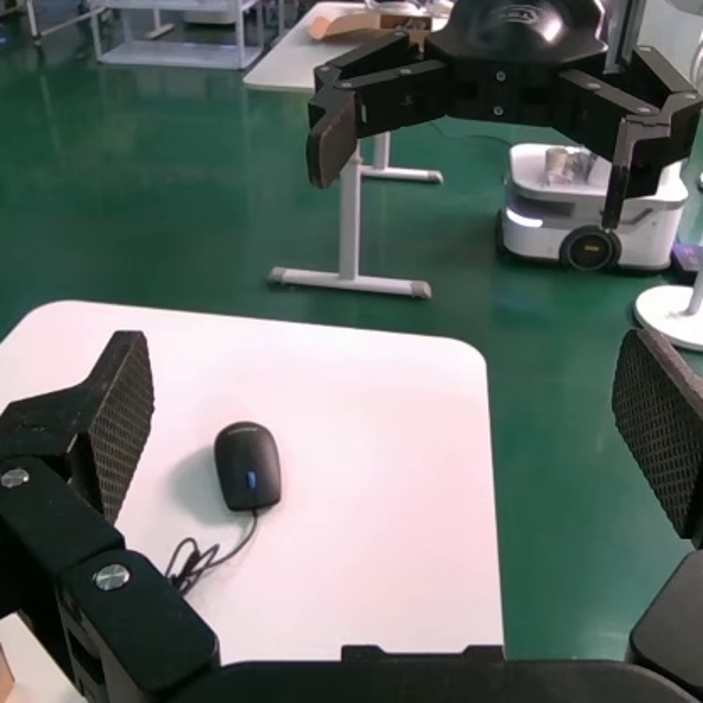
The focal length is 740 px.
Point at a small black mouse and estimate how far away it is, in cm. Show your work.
Location: (247, 457)
Edges: (241, 423), (254, 508)
Apparent size = √((254 - 241)² + (508 - 423)²) = 86 px
Physical size ≈ 7.3 cm
Depth = focal length · physical size / apparent size = 740 · 7.3 / 86 = 62.8 cm
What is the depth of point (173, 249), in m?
2.56
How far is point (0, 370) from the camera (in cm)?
79.0
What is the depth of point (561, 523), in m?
1.64
